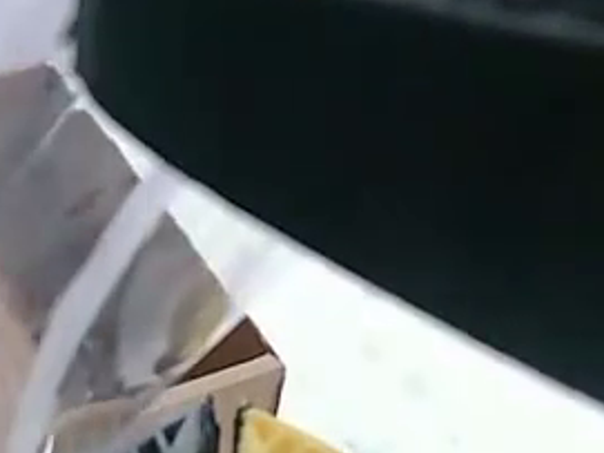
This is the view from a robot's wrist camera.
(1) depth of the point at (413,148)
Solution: 6.5 centimetres
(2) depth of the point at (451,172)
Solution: 6.4 centimetres
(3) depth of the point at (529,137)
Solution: 6.0 centimetres
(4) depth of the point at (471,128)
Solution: 6.2 centimetres
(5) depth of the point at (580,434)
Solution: 30.2 centimetres
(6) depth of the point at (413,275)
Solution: 6.8 centimetres
